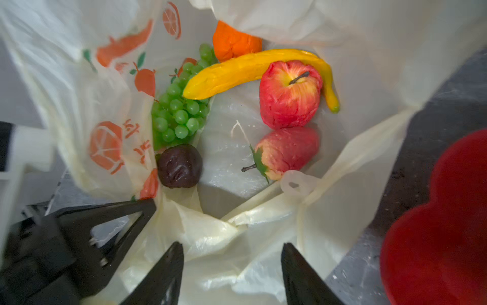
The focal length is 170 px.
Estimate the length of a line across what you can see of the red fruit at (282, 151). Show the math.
True span ≈ 10.0 cm
Edge pixels: (243, 171), (318, 135)
Span in pixels = √((318 − 243)² + (171 − 135)²) = 83 px
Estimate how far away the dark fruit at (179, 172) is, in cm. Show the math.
True span ≈ 5.1 cm
Edge pixels: (179, 145), (180, 187)
Span in pixels = √((180 − 179)² + (187 − 145)²) = 42 px
Distance = focal length × true span ÷ span in pixels = 170 × 5.1 ÷ 42 = 20.6 cm
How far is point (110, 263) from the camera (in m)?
0.15
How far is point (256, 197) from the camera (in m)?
0.21
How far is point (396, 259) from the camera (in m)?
0.13
